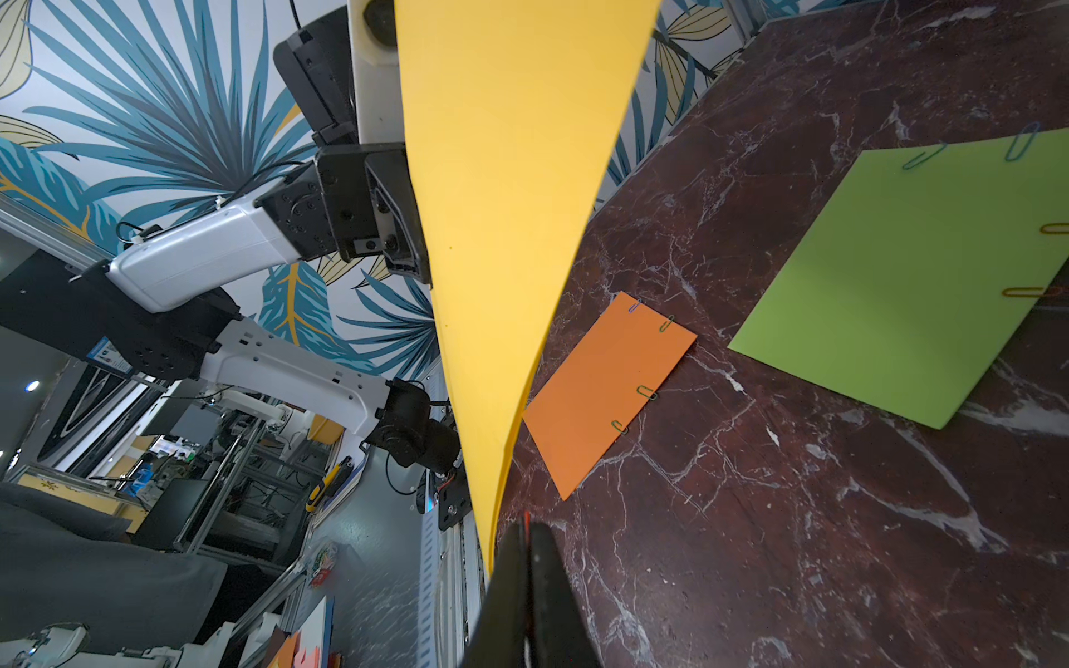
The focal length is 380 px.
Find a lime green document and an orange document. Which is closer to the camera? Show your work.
Lime green document: pixel (885, 316), depth ~ 26.9 cm
Orange document: pixel (632, 346), depth ~ 43.5 cm
Comparison: 26.9 < 43.5
Closer to the camera: lime green document
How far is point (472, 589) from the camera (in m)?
0.425
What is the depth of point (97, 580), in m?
0.805
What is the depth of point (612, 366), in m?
0.444
